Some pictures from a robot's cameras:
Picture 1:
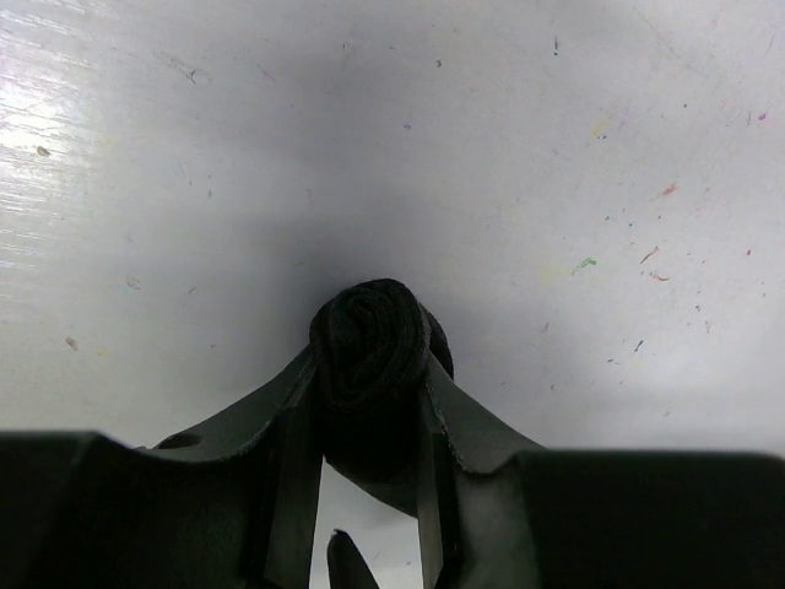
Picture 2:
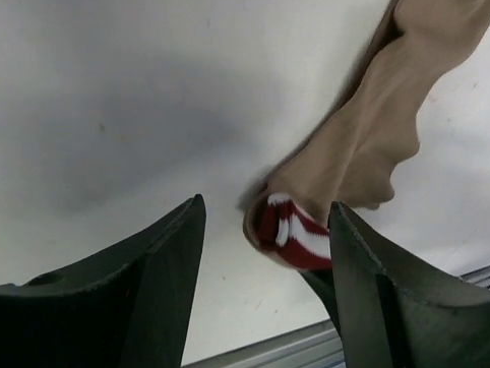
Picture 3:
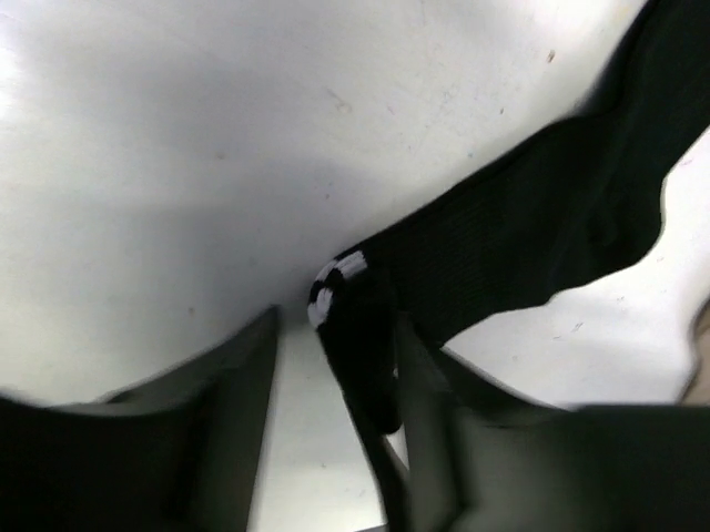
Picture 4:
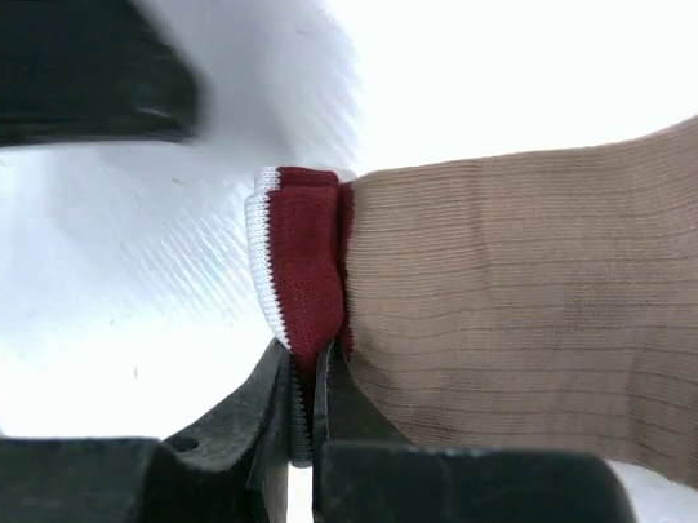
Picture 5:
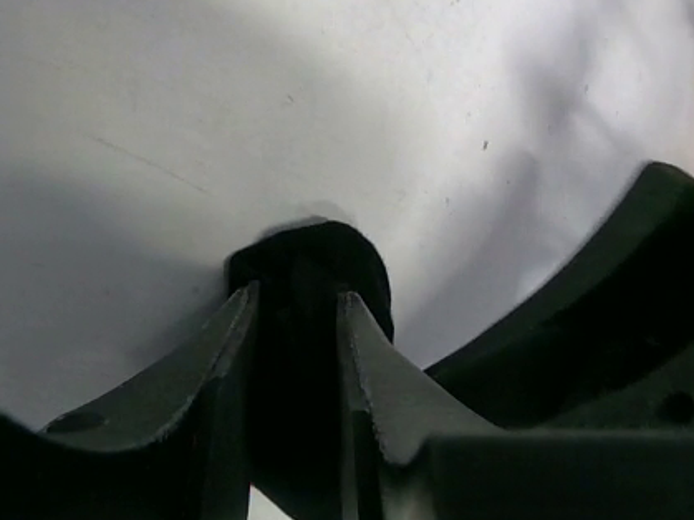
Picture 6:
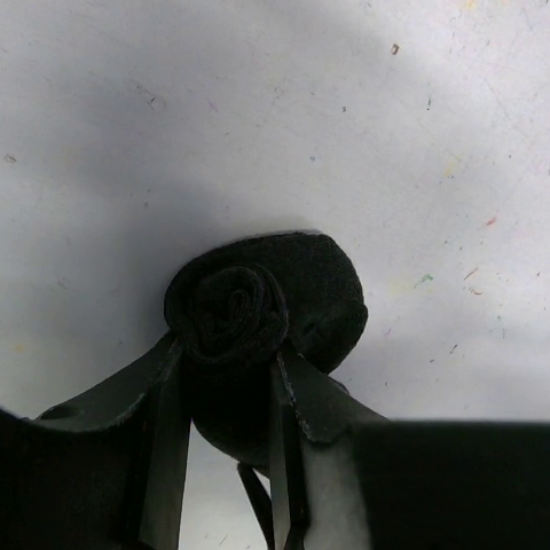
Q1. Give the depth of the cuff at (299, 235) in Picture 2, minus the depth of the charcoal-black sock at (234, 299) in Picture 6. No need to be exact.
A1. 7 cm.

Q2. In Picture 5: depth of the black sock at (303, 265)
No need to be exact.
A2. 16 cm.

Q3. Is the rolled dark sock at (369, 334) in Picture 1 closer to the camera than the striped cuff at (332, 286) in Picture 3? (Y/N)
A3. Y.

